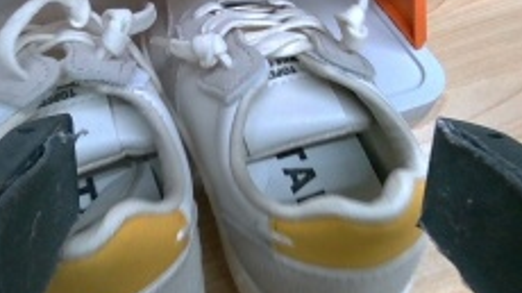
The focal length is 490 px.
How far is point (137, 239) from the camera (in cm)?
9.1
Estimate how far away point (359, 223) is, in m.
0.12
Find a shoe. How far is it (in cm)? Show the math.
Pixel: (309, 162)
Endpoints: (203, 178), (392, 107)
Size in the image = √((392 − 203)² + (178 − 107)²) = 202 px
Real size ≈ 5.9 cm
Distance from the camera = focal length × real size / size in the image = 490 × 5.9 / 202 = 14.3 cm
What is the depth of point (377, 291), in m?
0.13
